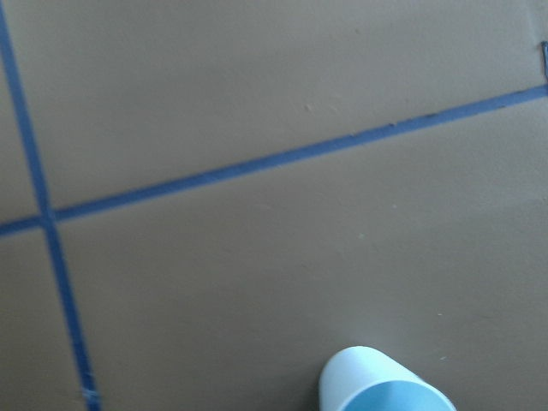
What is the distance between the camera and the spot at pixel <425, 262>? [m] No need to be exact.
0.30 meters.
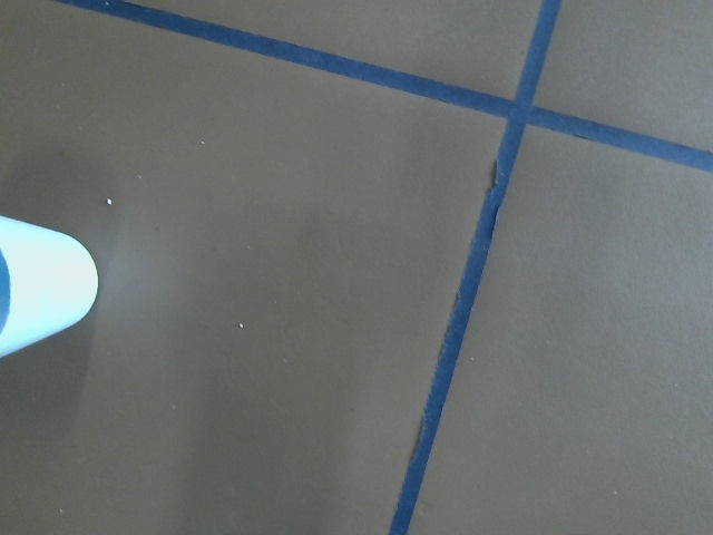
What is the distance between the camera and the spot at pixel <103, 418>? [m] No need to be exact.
0.31 meters.
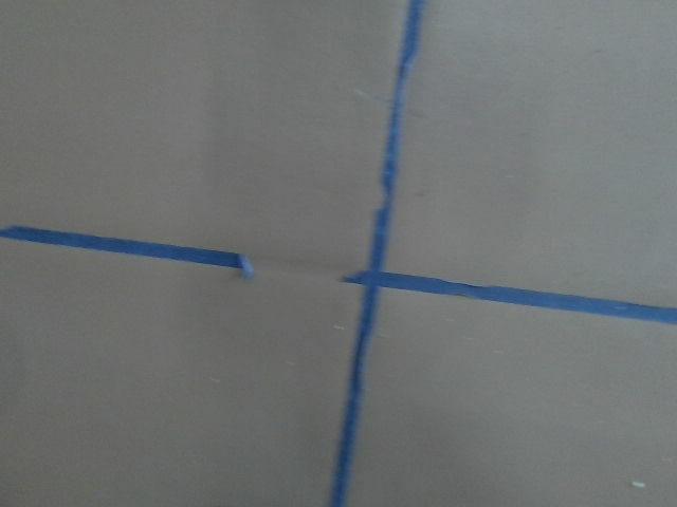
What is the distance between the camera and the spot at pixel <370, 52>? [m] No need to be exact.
0.31 meters.
